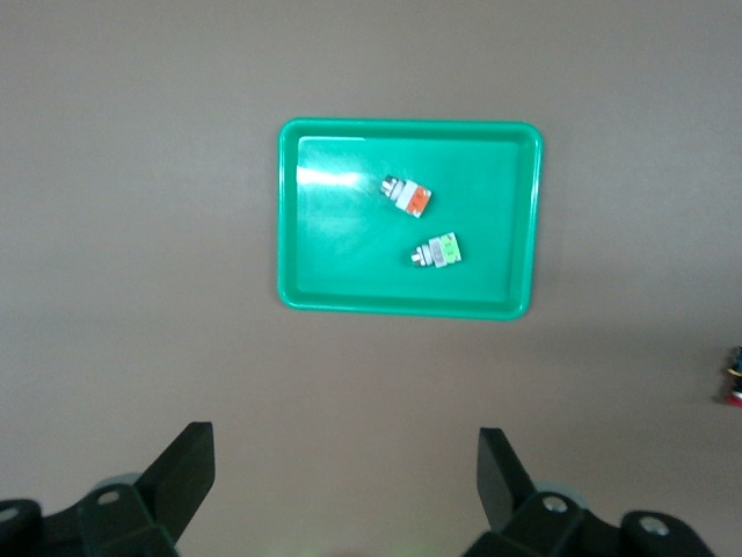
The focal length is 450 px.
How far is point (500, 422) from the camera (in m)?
0.65
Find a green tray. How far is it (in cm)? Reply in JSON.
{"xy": [346, 243], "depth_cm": 62.3}
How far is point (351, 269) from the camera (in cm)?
62.8
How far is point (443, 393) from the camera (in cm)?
64.4
